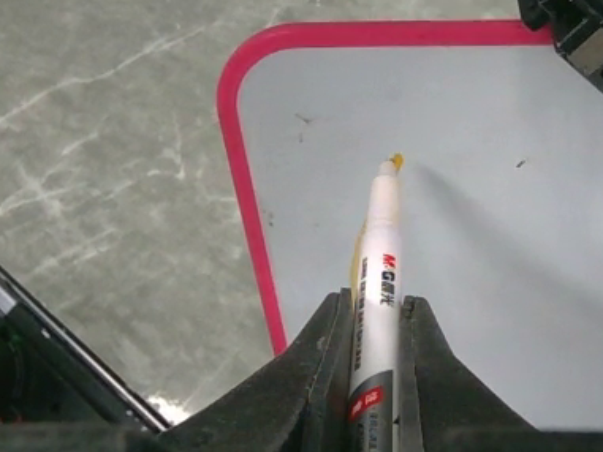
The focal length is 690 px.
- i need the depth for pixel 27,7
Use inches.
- 19.9 in
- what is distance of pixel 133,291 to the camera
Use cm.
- 44.9 cm
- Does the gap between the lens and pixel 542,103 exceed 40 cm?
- no
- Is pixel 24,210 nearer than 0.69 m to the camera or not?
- yes
